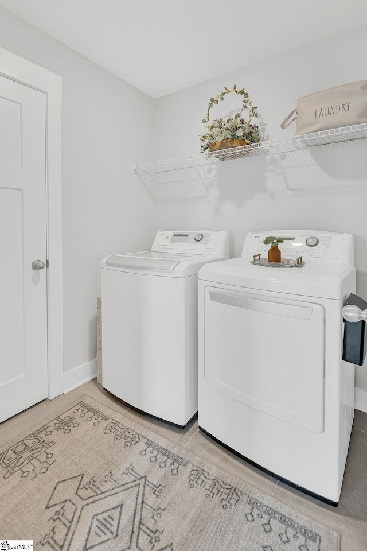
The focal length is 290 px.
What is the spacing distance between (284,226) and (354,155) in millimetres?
569

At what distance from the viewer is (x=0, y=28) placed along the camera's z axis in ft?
5.23

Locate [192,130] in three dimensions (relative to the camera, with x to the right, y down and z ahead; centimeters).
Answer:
(8, -118, 241)

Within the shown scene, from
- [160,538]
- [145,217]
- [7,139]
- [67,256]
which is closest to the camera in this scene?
[160,538]

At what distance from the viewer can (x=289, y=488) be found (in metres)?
1.29

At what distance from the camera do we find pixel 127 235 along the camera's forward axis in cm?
245

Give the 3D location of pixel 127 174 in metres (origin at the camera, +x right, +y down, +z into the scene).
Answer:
(-0.46, -0.83, 2.40)

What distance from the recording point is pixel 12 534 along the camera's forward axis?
1.08m

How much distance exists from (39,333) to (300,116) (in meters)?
2.04

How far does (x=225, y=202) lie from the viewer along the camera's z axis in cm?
229

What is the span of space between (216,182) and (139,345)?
1.39 metres

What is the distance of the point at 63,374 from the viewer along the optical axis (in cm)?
202

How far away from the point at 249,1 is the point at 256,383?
195cm

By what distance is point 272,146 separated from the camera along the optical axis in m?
1.96

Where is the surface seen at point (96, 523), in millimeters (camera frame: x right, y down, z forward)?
(-333, 943, 1122)

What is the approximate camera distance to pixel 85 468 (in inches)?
54.3

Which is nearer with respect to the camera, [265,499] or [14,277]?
[265,499]

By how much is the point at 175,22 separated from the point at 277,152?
96cm

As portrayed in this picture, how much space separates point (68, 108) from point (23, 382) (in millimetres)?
1774

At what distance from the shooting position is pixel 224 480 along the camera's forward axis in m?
1.32

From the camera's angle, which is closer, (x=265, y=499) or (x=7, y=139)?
(x=265, y=499)

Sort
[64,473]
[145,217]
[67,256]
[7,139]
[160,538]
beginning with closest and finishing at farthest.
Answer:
[160,538] < [64,473] < [7,139] < [67,256] < [145,217]
